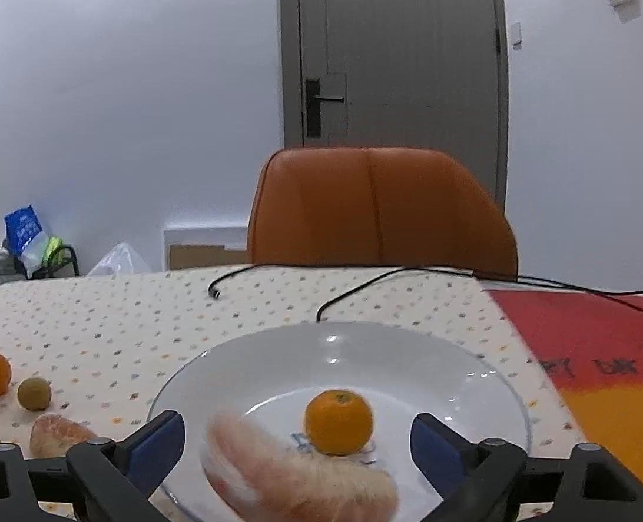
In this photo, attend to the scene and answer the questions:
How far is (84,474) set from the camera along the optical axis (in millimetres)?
68

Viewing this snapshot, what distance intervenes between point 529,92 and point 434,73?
1.263ft

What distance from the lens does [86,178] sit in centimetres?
173.9

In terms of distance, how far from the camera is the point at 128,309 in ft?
1.488

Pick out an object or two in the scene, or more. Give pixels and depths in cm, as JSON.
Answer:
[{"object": "white plate", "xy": [460, 372], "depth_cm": 27.0}, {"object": "mandarin", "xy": [337, 421], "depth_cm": 23.0}, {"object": "pomelo segment", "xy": [301, 487], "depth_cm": 11.0}]

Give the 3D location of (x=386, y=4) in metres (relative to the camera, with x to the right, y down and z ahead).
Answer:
(0.267, -1.026, 1.520)

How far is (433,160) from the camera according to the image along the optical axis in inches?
30.43

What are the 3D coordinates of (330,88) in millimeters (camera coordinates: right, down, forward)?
(41, -675, 1625)

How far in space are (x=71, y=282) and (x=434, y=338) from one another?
1.681 feet

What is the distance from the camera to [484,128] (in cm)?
164.3

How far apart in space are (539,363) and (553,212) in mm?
1139

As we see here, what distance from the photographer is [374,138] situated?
167.7 centimetres

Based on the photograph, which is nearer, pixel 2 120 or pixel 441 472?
pixel 441 472

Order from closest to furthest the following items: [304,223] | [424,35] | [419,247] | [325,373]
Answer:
[325,373], [304,223], [419,247], [424,35]

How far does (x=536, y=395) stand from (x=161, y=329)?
0.338m

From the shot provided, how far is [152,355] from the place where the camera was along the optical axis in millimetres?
355

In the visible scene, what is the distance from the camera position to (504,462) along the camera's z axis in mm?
79

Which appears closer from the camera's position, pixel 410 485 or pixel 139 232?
pixel 410 485
